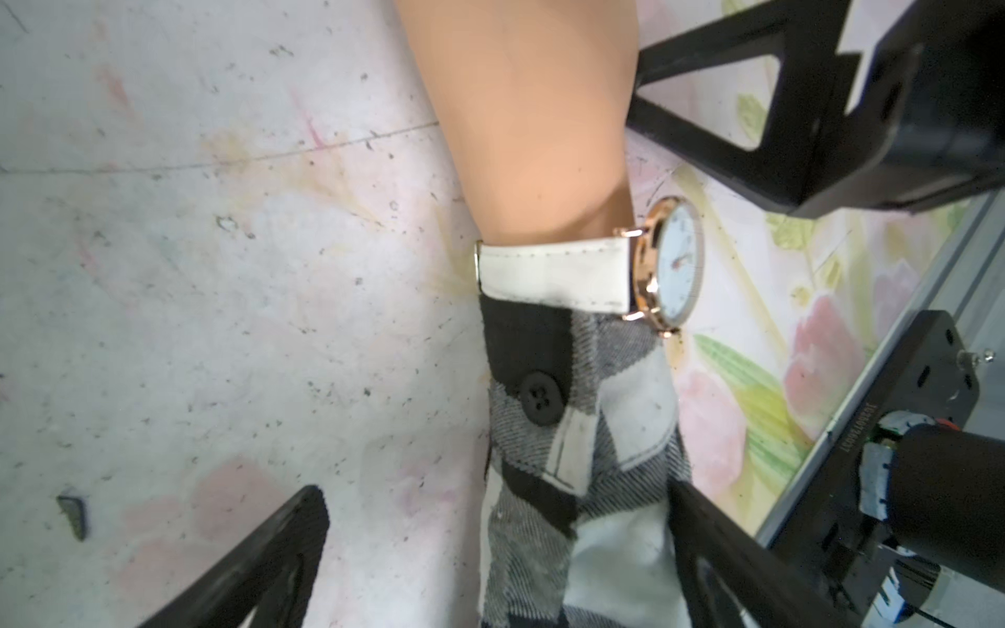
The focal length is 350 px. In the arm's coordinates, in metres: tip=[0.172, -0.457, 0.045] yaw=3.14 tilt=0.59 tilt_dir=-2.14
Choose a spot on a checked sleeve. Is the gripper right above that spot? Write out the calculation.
Checked sleeve: pixel (587, 435)
Going straight down, the gripper lands at: (461, 453)
Error right in the image ~ 0.017 m
Error up in the image ~ 0.021 m
Image right, in the arm's axes = (cos(yaw), sin(yaw)) = (cos(3.14), sin(3.14)) = (-1.000, 0.002)
Image up, in the arm's axes = (-sin(yaw), cos(yaw)) = (-0.002, -1.000)
Move = error right * image right + error up * image up = 0.017 * (-1.000, 0.002) + 0.021 * (-0.002, -1.000) = (-0.017, -0.021) m
New position = tip + move = (0.172, -0.457) + (-0.017, -0.021) = (0.155, -0.478) m
Distance to move = sqrt((-0.017)**2 + (-0.021)**2) = 0.027 m
Lined up (within 0.02 m)? 0.027 >= 0.02, so no
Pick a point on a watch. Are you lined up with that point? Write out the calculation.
Watch: pixel (672, 266)
Going straight down, the gripper lands at: (461, 453)
Error right in the image ~ 0.038 m
Error up in the image ~ 0.059 m
Image right, in the arm's axes = (cos(yaw), sin(yaw)) = (cos(3.14), sin(3.14)) = (-1.000, 0.002)
Image up, in the arm's axes = (-sin(yaw), cos(yaw)) = (-0.002, -1.000)
Move = error right * image right + error up * image up = 0.038 * (-1.000, 0.002) + 0.059 * (-0.002, -1.000) = (-0.038, -0.059) m
New position = tip + move = (0.172, -0.457) + (-0.038, -0.059) = (0.134, -0.516) m
Distance to move = sqrt((-0.038)**2 + (-0.059)**2) = 0.070 m
Lined up (within 0.02 m)? 0.070 >= 0.02, so no
